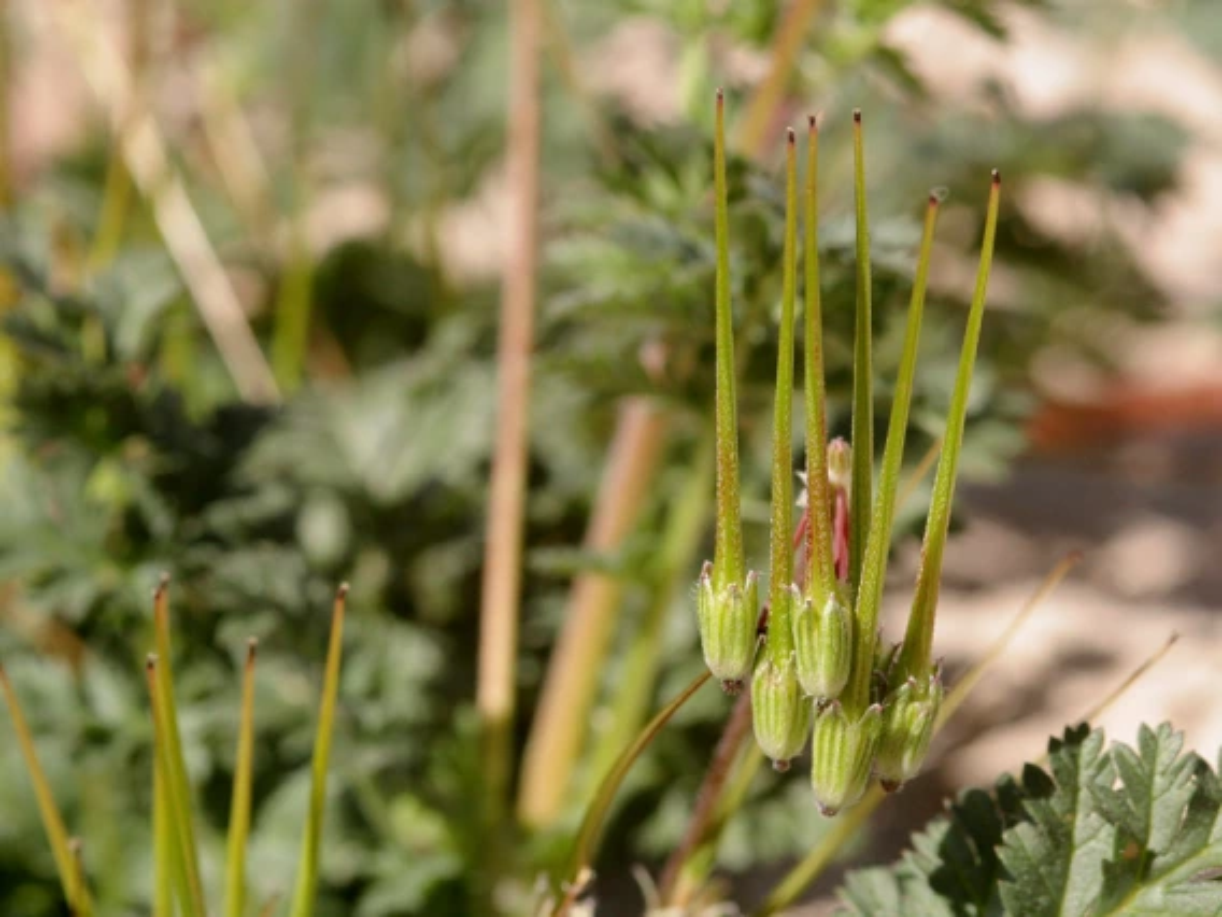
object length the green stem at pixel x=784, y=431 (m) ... 0.031
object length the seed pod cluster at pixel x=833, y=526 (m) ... 0.041
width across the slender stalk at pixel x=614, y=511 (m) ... 0.004
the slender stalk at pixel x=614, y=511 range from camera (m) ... 0.210
